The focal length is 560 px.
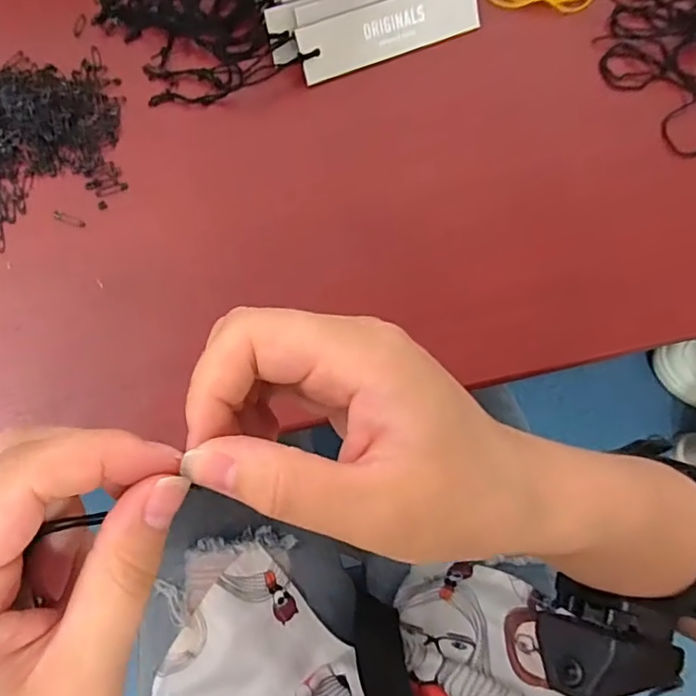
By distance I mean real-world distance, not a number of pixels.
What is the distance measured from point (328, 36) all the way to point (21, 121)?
194 mm

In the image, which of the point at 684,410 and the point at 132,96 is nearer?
the point at 132,96

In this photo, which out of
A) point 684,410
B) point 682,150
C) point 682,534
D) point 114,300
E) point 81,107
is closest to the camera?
point 682,534

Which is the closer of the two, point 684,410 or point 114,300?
point 114,300

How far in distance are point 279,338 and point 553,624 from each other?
0.609 ft

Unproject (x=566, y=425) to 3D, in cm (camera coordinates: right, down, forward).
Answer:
(43.2, 16.3, 123.3)

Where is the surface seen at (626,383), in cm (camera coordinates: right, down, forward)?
(55.3, 7.7, 125.3)

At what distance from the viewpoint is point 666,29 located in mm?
417

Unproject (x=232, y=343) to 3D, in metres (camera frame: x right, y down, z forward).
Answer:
(-0.033, -0.001, 0.151)

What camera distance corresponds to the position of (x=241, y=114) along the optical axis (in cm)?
34.5

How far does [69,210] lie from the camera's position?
29.7 centimetres

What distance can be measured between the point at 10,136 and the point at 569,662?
0.39 metres

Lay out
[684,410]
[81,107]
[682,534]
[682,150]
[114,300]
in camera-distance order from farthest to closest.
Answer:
[684,410]
[682,150]
[81,107]
[114,300]
[682,534]

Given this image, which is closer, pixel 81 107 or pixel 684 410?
pixel 81 107

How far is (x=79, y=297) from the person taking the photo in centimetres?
28.0

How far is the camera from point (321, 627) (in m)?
0.41

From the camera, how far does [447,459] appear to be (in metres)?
0.16

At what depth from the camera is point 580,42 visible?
409 millimetres

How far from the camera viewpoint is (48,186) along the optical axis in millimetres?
299

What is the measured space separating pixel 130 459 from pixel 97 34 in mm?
329

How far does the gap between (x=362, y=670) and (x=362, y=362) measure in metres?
0.29

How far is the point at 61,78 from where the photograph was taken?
0.33 meters

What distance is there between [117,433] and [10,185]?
236 mm
